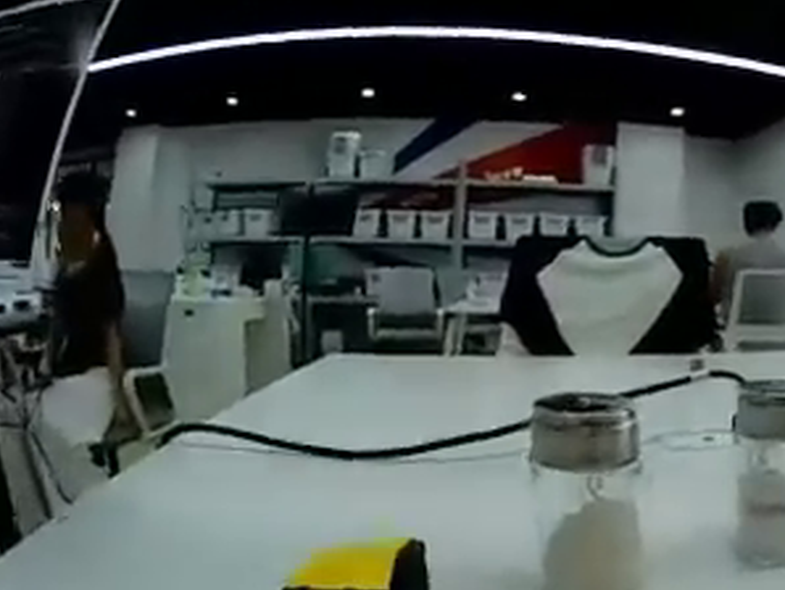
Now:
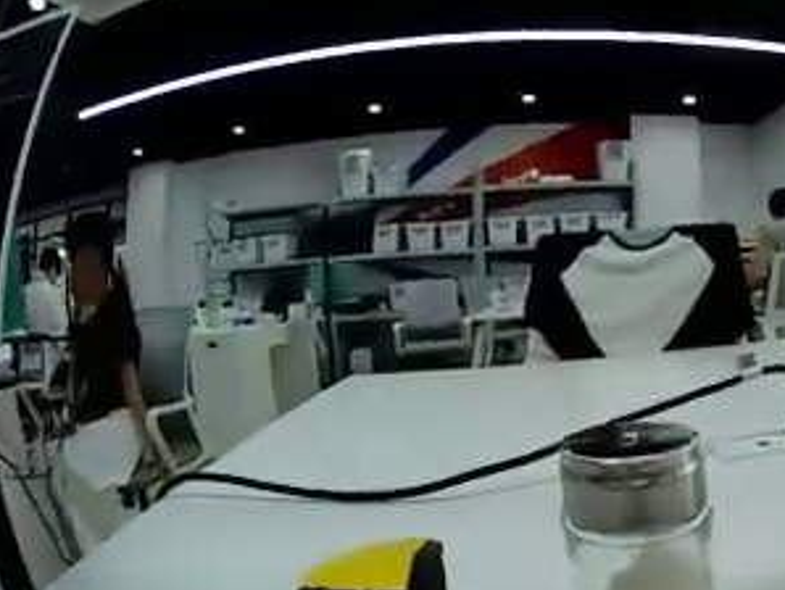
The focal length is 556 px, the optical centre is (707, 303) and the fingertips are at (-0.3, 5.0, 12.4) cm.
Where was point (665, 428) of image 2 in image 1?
[612, 398]
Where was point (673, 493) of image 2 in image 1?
[614, 441]
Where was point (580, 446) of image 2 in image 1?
[546, 404]
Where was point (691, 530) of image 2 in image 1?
[626, 473]
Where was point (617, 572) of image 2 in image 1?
[568, 513]
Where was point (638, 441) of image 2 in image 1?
[591, 404]
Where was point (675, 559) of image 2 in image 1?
[613, 503]
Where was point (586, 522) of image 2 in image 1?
[547, 459]
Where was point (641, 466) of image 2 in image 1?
[591, 418]
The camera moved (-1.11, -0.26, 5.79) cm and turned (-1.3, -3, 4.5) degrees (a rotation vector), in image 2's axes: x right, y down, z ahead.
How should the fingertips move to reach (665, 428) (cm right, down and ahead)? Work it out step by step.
Match in image 1: (612, 398)
Lens distortion: small
Corrected for the turn = (612, 398) rotated by (1.3, 3, -4.5) degrees = (649, 390)
Disparity in y = 390 - 428 = -38 px
Pixels from centre = 390 - 303 = 87 px
Depth = (focal length · move down - pixels from centre · move ahead) / disparity = (556 · (-0.26) - 87 · 5.79) / (-38) = (-144.56 - 503.73) / (-38) = -648.29 / (-38) = 17.1 cm
Right of the camera = (x - centre x) · depth / focal length = (665 - 707) · 17.1 / 556 = -1.3 cm
Down from the camera = (y - centre y) · depth / focal length = (428 - 303) · 17.1 / 556 = 3.8 cm
From the fingertips = (right, down, depth) - fingertips = (-1.3, 3.8, 17.1) - (-0.3, 5.0, 12.4) = (-1.0, -1.2, 4.7) cm
Between the fingers? no
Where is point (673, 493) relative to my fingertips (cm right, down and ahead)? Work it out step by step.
Match in image 1: (614, 441)
Lens distortion: small
Corrected for the turn = (614, 441) rotated by (1.3, 3, -4.5) degrees = (655, 432)
Disparity in y = 432 - 493 = -61 px
Pixels from centre = 432 - 303 = 129 px
Depth = (focal length · move down - pixels from centre · move ahead) / disparity = (556 · (-0.26) - 129 · 5.79) / (-61) = (-144.56 - 746.91) / (-61) = -891.47 / (-61) = 14.6 cm
Right of the camera ≈ -0.9 cm
Down from the camera ≈ 5.2 cm
From the fingertips = (right, down, depth) - fingertips = (-0.9, 5.2, 14.6) - (-0.3, 5.0, 12.4) = (-0.6, 0.2, 2.2) cm
Between the fingers? no
